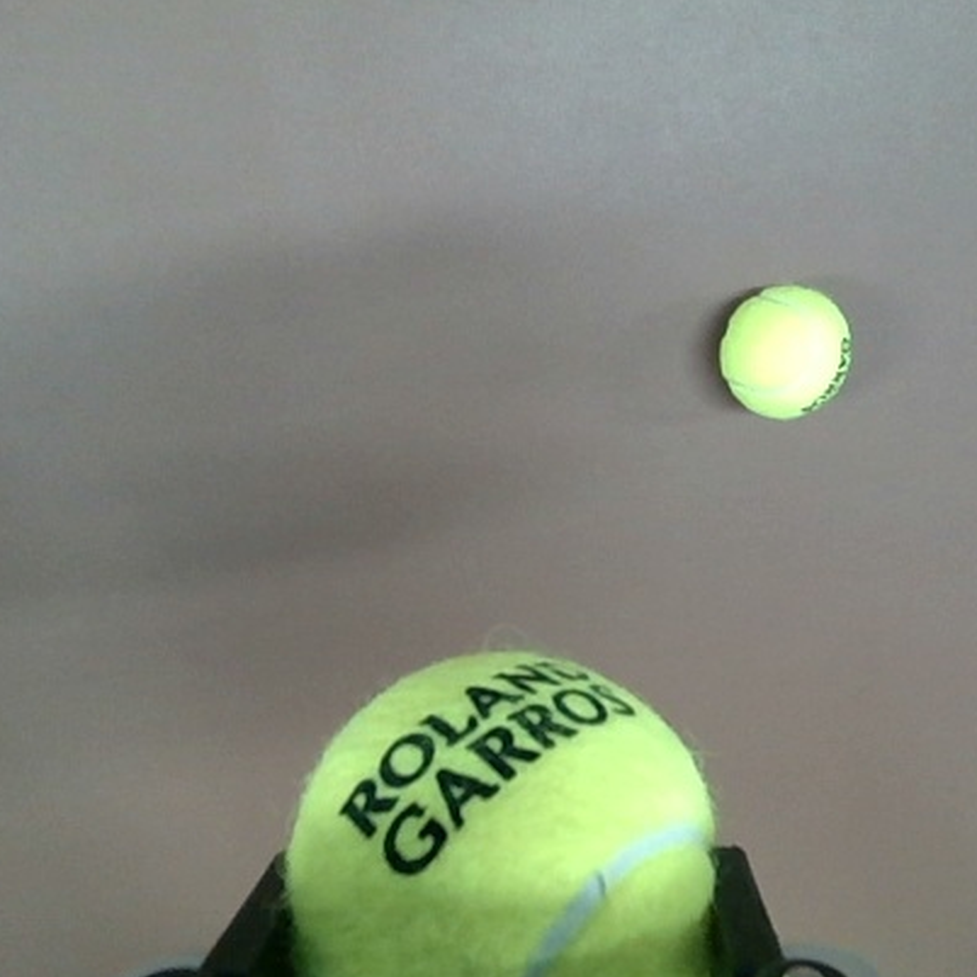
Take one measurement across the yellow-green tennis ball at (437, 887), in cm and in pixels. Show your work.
Real size ≈ 6.1 cm
Edge pixels: (287, 887), (713, 887)
Size in the image = 713 − 287 = 426 px
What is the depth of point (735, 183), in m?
0.49
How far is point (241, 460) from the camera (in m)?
0.54
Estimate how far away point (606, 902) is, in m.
0.12
